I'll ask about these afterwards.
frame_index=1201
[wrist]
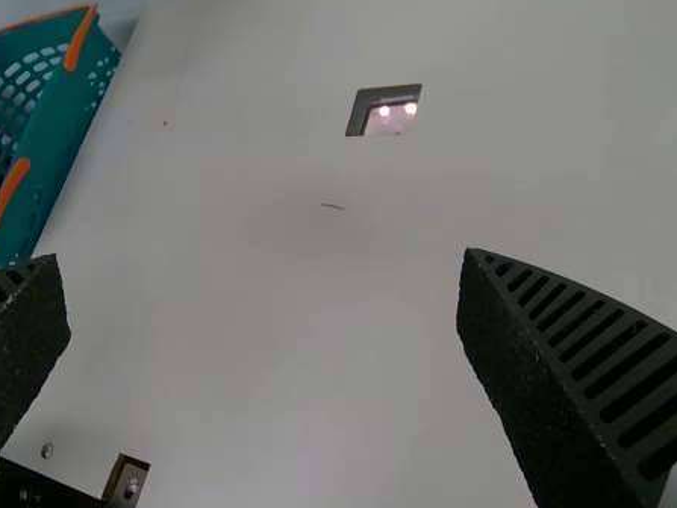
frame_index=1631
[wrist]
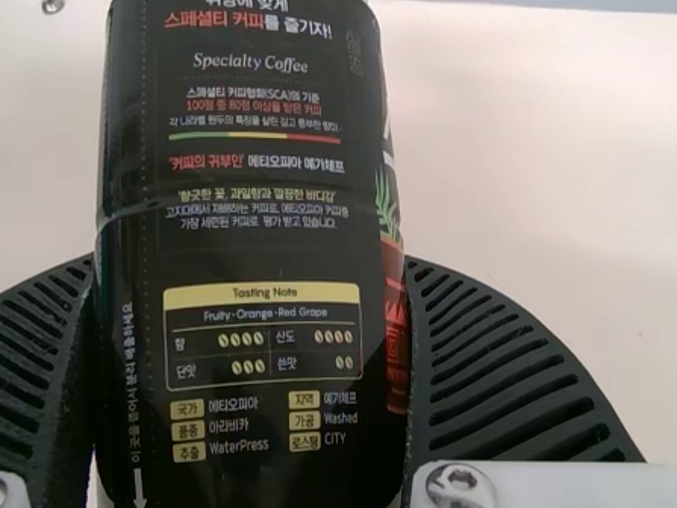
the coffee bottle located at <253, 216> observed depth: 9.4 centimeters
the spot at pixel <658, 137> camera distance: 26.4 centimeters
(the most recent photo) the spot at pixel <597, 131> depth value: 26.9 centimeters
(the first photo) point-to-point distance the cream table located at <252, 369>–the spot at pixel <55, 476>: 21.8 centimeters
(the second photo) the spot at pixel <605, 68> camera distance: 28.7 centimeters
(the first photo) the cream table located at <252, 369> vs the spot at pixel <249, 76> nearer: the cream table located at <252, 369>
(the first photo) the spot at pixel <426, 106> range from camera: 51.3 centimeters
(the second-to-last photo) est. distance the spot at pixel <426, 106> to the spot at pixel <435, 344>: 20.9 centimeters
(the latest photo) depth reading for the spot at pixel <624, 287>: 23.1 centimeters
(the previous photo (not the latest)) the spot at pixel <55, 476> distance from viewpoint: 51.0 centimeters
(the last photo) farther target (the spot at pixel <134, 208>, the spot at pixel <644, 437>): the spot at pixel <644, 437>
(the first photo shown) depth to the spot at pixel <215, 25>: 69.5 centimeters
